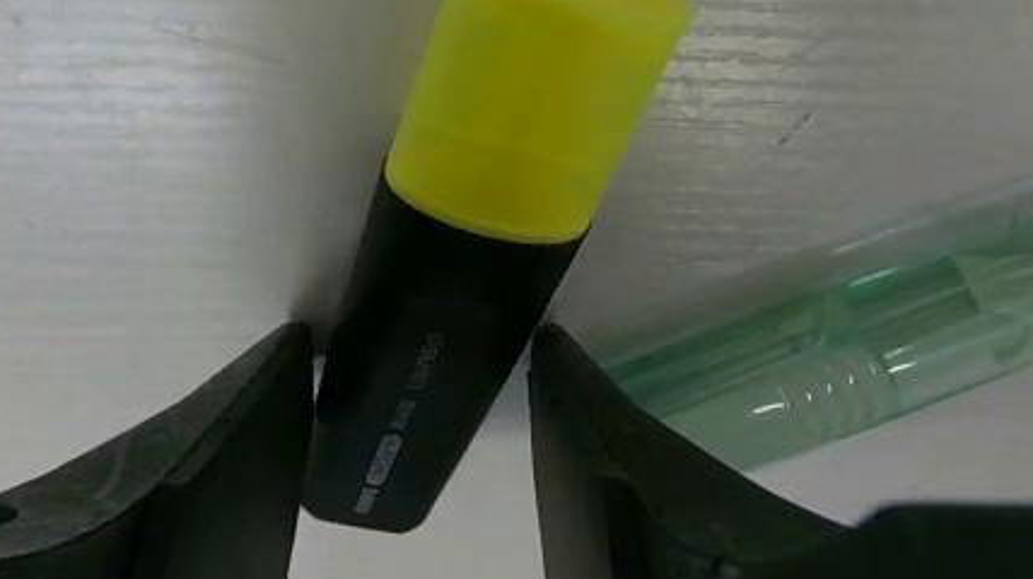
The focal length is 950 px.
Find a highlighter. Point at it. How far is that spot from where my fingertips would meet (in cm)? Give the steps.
Where the fingertips would meet: at (418, 344), depth: about 14.9 cm
Highlighter: at (556, 34), depth: about 9.9 cm
Ahead = object depth - fingertip depth = 9.9 - 14.9 = -5.0 cm
Right of the fingertips: about 1.6 cm
Down from the fingertips: about -3.9 cm
Total distance = sqrt(ahead^2 + right^2 + down^2) = sqrt((-5.0)^2 + 1.6^2 + (-3.9)^2) = 6.5 cm
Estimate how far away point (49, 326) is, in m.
0.143
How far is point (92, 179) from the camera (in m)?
0.126
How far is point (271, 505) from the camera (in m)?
0.116
